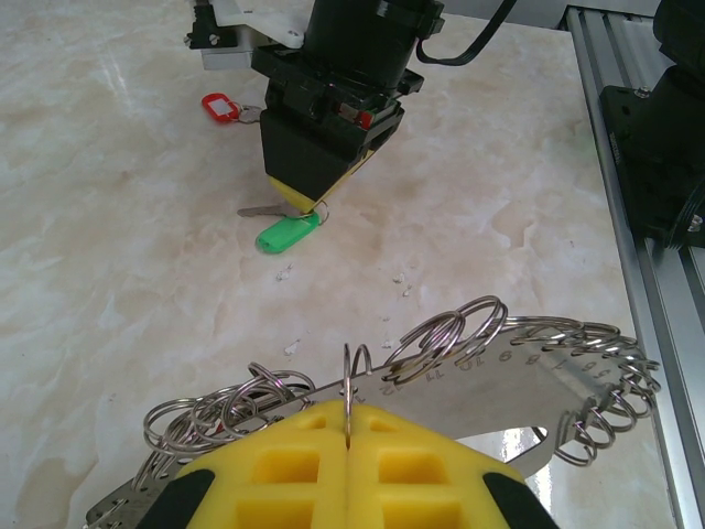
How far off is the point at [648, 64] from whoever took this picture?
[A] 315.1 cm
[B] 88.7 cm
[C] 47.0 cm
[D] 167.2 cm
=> [C] 47.0 cm
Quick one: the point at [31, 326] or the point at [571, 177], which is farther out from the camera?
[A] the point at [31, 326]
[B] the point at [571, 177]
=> [B] the point at [571, 177]
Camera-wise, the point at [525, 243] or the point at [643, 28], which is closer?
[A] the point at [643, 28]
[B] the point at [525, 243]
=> [B] the point at [525, 243]
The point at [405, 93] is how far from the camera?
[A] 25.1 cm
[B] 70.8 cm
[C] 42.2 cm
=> [A] 25.1 cm
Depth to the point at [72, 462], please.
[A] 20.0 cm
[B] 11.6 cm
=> [A] 20.0 cm
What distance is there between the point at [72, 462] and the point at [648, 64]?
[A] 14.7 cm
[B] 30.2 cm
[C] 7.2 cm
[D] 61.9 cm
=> [D] 61.9 cm
